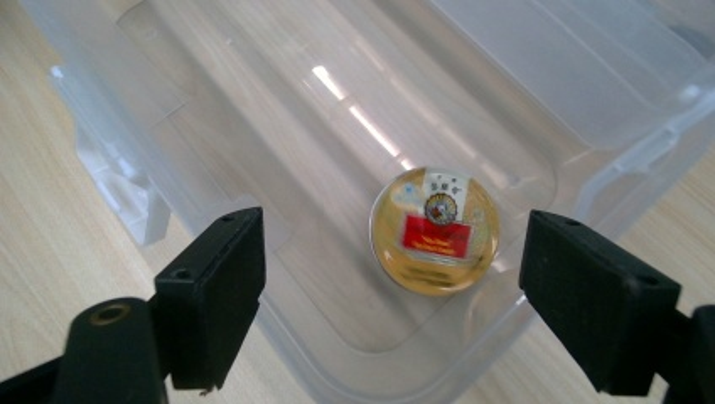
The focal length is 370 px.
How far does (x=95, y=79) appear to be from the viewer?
0.488ft

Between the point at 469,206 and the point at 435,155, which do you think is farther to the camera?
the point at 435,155

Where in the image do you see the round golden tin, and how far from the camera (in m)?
[434, 229], 0.185 m

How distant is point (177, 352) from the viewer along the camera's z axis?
6.5 cm

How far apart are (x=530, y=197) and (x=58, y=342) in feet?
0.985

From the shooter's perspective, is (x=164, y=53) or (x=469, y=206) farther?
(x=164, y=53)

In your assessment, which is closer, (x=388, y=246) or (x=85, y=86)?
(x=85, y=86)

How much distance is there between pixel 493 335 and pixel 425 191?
99 mm

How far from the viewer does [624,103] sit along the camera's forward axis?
20.4cm

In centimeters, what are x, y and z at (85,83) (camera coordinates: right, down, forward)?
(-10.8, -4.7, 14.4)

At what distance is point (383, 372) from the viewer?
8.24 inches

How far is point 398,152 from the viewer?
24.4cm

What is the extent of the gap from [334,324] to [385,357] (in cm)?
3.5

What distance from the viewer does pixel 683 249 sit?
8.92 inches

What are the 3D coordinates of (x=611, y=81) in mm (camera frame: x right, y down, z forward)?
(143, -68, 204)

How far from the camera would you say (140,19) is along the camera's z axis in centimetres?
27.2

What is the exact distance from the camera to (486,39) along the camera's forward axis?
0.260 meters

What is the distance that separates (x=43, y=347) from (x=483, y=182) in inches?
11.19

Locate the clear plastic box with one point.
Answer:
(209, 127)
